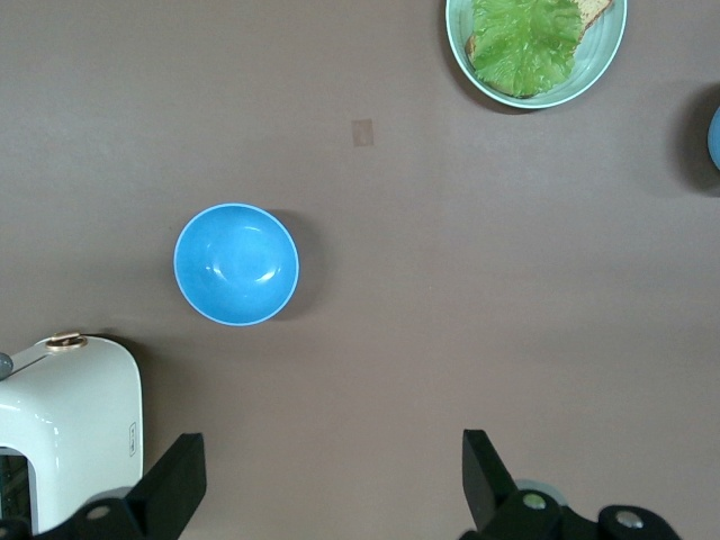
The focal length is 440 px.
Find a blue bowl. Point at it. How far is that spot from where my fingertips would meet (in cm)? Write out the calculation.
Where the fingertips would meet: pixel (336, 439), depth ≈ 16.4 cm
Blue bowl: pixel (237, 264), depth ≈ 51.8 cm
Ahead = object depth - fingertip depth = 51.8 - 16.4 = 35.4 cm
Right of the fingertips ≈ -13.9 cm
Down from the fingertips ≈ -7.4 cm
Straight-line distance = √(ahead² + right² + down²) = √(35.4² + (-13.9)² + (-7.4)²) = 38.7 cm
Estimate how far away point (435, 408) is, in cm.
56.6
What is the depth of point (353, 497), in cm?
58.5
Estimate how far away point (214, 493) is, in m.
0.579
